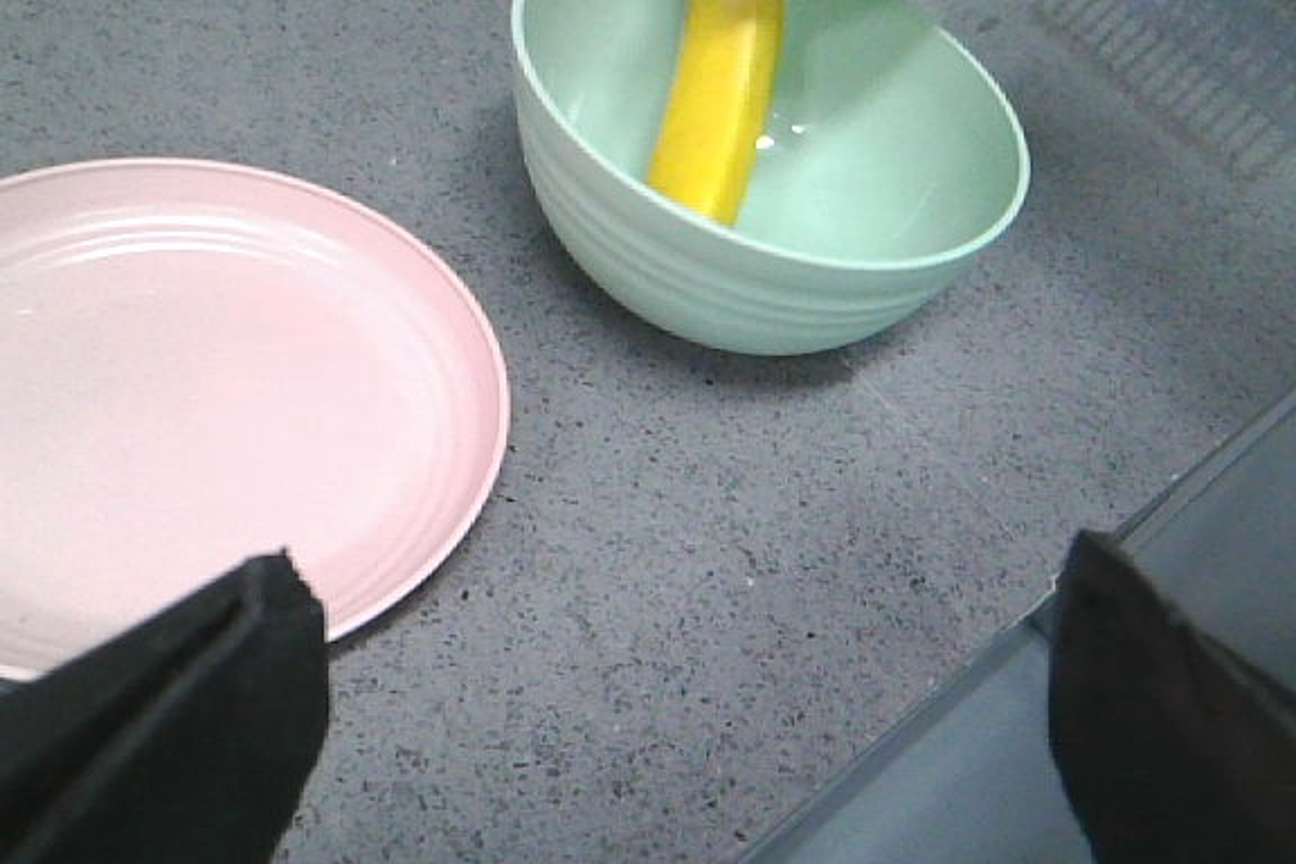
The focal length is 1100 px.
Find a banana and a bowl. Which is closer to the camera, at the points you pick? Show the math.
Banana: at (703, 158), depth ≈ 43.0 cm
Bowl: at (892, 163), depth ≈ 47.6 cm
Compare the depths: 43.0 < 47.6
Answer: banana
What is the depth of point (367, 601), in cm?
31.7
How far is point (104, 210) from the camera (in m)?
0.38
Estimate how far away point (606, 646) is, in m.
0.35
